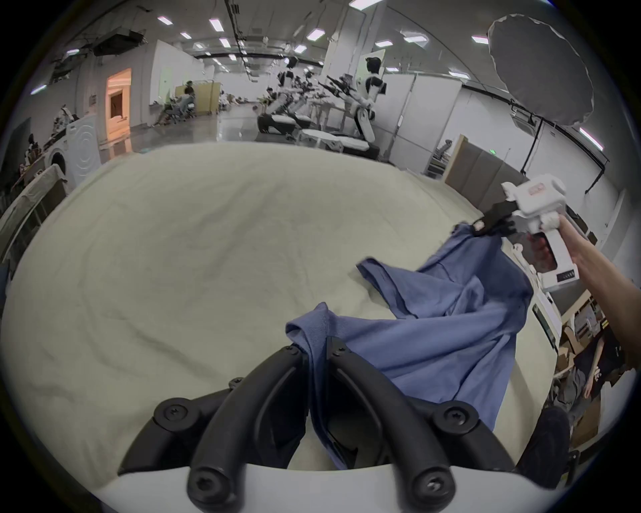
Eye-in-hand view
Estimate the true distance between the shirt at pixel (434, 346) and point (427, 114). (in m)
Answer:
3.30
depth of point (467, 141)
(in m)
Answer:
0.83
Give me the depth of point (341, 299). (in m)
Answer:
0.22
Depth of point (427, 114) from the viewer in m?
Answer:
2.03
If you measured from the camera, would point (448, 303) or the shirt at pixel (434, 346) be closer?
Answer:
shirt at pixel (434, 346)
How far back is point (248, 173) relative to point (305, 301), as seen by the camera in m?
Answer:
0.22
